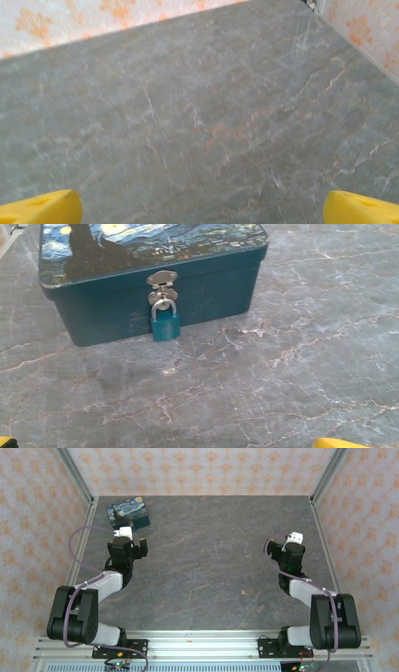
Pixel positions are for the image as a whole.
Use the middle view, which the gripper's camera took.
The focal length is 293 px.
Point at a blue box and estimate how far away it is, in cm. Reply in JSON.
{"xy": [149, 254], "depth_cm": 21.6}
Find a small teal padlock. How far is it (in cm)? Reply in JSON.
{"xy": [165, 323], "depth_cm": 24.2}
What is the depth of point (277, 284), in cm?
29.3
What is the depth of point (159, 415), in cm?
21.8
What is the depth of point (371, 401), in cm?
21.2
